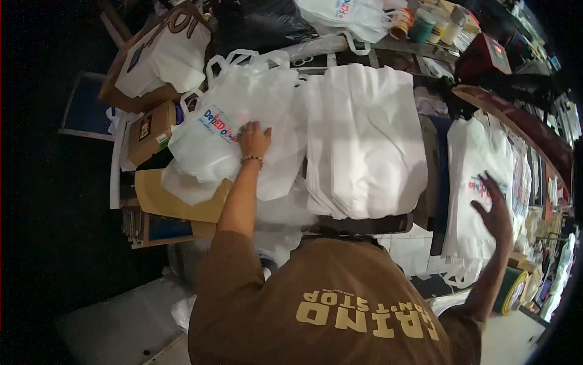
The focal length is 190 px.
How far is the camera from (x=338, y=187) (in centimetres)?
47.7

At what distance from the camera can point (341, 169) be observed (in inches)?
18.57

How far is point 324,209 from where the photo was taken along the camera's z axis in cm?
53.4

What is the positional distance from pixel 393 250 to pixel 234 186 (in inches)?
50.28

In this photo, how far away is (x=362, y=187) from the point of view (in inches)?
18.47

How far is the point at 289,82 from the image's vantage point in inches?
22.81

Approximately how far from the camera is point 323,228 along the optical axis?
2.001 ft

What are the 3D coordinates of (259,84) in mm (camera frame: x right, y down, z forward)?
(-153, -352, 590)

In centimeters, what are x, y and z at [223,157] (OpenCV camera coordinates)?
(-24.0, -7.8, 53.5)

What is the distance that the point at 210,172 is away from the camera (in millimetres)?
503

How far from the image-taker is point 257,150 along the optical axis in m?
0.55

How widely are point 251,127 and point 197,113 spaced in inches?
11.80

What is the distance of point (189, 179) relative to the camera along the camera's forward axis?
508 mm

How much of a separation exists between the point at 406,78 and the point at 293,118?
0.40 meters

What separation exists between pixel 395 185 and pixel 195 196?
1.942ft

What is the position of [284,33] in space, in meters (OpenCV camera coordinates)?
(-0.063, -0.553, 0.526)

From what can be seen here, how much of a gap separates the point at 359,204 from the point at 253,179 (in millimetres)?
288

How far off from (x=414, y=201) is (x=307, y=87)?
477 mm
